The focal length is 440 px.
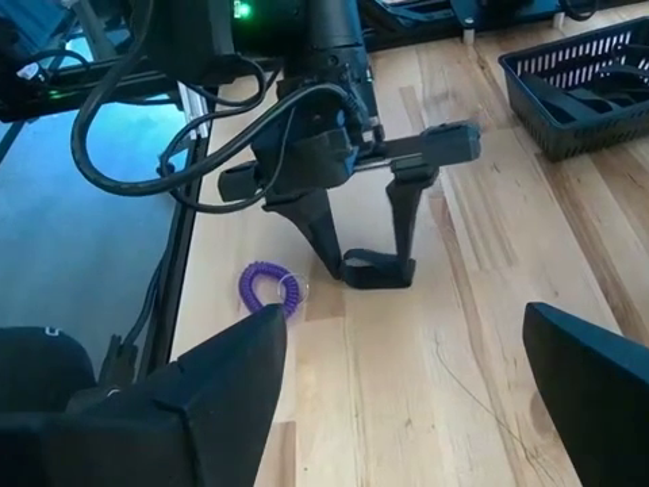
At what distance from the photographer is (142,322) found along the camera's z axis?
0.334m

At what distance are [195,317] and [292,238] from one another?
9.9cm

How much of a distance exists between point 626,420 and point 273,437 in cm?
25.0

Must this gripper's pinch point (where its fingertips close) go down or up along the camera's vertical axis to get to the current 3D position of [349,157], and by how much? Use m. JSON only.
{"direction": "up", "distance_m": 0.064}

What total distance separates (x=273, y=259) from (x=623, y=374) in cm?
31.8

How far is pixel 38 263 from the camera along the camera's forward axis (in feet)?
5.324

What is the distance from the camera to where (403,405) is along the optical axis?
0.276m

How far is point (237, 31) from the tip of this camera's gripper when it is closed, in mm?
178

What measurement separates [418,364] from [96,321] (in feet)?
4.440

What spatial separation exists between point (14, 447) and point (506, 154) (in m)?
0.408

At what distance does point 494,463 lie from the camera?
0.244 m

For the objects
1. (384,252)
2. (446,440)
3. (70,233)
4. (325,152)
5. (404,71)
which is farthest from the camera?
(70,233)

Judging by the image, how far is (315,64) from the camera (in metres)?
0.263

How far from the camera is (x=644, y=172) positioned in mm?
339

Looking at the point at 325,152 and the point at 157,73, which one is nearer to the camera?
the point at 325,152

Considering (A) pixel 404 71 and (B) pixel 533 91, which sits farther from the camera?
(A) pixel 404 71

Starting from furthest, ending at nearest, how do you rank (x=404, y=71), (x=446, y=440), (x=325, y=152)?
(x=404, y=71) > (x=446, y=440) > (x=325, y=152)

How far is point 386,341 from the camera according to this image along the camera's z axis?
0.304 m

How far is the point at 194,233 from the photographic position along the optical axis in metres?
0.409

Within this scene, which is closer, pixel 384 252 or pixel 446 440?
pixel 446 440

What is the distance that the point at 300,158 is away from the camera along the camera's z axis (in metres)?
0.239

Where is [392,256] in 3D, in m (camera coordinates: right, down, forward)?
(0.052, 0.010, 0.328)

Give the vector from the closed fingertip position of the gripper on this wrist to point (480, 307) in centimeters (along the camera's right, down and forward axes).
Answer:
(8.9, 2.7, 19.5)

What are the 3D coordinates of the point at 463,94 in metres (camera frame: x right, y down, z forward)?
(0.147, -0.158, 0.450)

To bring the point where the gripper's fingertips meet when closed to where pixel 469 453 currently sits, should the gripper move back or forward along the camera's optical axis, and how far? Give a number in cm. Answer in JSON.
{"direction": "forward", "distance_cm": 14.2}

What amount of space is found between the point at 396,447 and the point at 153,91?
521 mm

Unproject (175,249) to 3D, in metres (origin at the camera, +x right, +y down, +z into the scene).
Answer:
(-0.129, 0.005, 0.400)
